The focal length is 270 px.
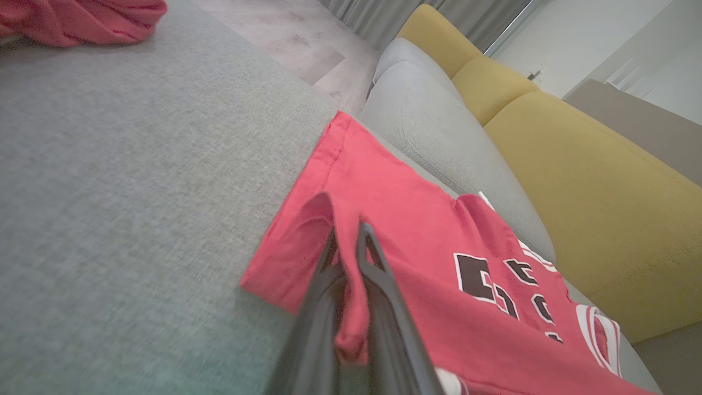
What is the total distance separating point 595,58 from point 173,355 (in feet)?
7.24

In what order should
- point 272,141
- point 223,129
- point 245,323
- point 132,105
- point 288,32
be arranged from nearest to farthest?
point 245,323 < point 132,105 < point 223,129 < point 272,141 < point 288,32

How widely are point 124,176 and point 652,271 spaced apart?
0.90 m

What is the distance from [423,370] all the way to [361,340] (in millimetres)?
17

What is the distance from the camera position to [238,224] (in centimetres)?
13.4

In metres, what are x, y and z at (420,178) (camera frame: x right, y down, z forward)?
(0.077, -0.035, 0.302)

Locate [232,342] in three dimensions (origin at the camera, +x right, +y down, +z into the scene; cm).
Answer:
(-4.6, 5.1, 10.3)

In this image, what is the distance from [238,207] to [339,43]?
8.349 ft

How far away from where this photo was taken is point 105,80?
142mm

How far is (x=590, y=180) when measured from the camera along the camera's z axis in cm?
77.6

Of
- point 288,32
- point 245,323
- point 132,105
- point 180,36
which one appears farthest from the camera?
point 288,32

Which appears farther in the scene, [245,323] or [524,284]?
[524,284]

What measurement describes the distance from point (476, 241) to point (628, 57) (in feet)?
6.34

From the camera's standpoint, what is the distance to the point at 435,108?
2.580ft

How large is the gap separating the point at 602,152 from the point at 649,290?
1.429ft

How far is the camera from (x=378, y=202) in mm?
213

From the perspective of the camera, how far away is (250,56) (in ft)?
0.89

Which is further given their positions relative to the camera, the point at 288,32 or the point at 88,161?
the point at 288,32

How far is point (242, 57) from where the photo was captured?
0.26 meters

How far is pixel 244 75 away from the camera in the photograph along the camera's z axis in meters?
0.23

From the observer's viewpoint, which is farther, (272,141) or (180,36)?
(180,36)

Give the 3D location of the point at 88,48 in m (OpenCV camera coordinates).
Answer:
(-0.158, -0.097, 0.151)

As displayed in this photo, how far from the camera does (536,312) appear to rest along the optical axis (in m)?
0.22
